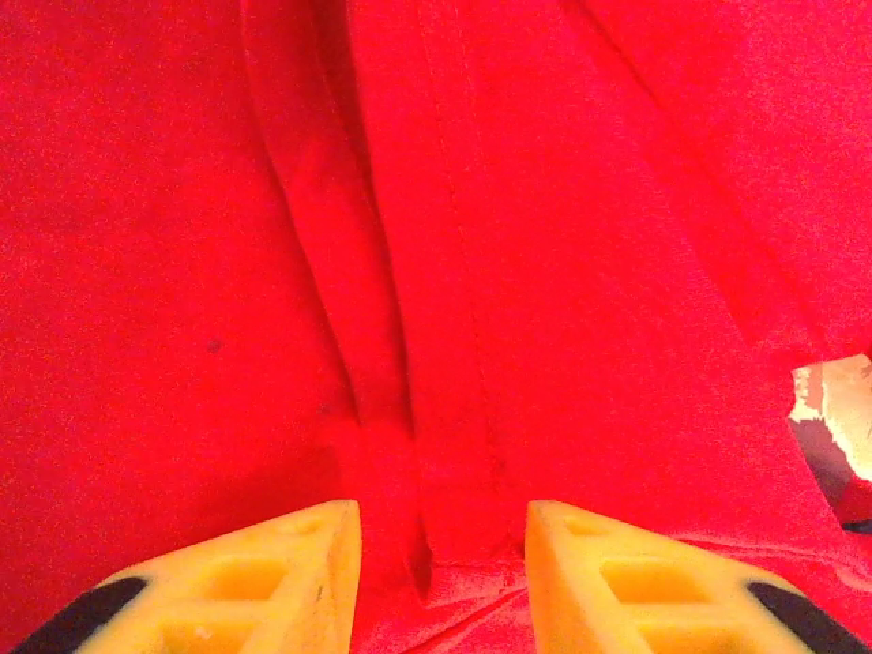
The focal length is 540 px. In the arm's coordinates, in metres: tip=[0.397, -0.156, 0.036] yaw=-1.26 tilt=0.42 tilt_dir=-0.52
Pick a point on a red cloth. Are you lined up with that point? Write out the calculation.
Red cloth: at (440, 262)
Going straight down, the gripper lands at: (437, 486)
Gap right in the image ≈ 0.001 m
Gap up in the image ≈ 0.040 m
Image right, in the arm's axes = (cos(yaw), sin(yaw)) = (cos(-1.26), sin(-1.26)) = (0.306, -0.952)
Image up, in the arm's axes = (-sin(yaw), cos(yaw)) = (0.952, 0.306)
Move = gap right × image right + gap up × image up = 0.001 × (0.306, -0.952) + 0.040 × (0.952, 0.306) = (0.038, 0.011) m
Target = tip + move = (0.397, -0.156) + (0.038, 0.011) = (0.435, -0.145) m
Length of the move = √(0.038² + 0.011²) = 0.040 m
Lined up (within 0.02 m)? 0.040 ≥ 0.02, so no
